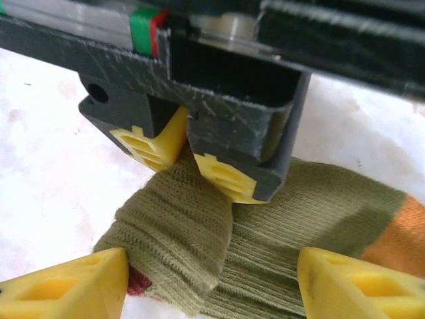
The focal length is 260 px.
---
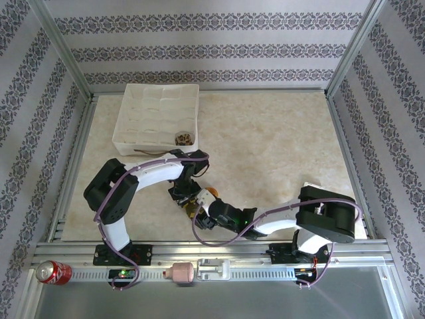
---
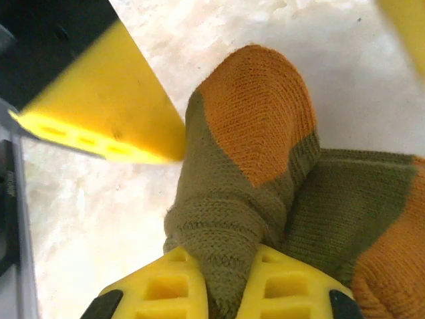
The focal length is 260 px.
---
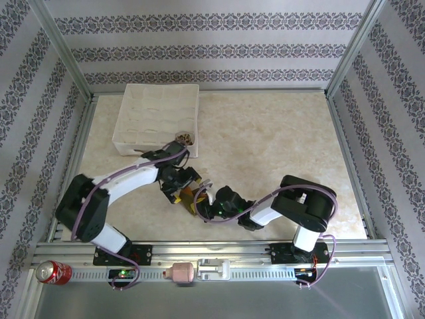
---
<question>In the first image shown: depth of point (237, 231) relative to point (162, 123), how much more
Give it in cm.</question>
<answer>4.9 centimetres.</answer>
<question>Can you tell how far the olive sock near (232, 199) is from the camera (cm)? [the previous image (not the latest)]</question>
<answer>8.1 centimetres.</answer>
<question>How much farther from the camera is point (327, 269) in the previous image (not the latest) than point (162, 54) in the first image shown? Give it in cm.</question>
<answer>4.5 centimetres.</answer>
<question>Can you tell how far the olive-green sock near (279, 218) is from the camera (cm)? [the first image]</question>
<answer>12.6 centimetres.</answer>
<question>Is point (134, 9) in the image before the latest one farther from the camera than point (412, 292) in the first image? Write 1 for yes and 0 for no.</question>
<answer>1</answer>
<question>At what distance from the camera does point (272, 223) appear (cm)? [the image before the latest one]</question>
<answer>8.9 centimetres.</answer>
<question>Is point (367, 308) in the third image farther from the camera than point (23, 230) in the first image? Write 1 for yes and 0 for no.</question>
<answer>0</answer>
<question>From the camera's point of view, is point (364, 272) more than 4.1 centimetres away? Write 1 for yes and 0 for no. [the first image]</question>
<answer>1</answer>
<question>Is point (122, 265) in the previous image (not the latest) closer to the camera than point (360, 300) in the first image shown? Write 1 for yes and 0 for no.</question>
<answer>0</answer>
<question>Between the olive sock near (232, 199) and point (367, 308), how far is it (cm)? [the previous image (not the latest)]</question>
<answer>5.4 centimetres.</answer>
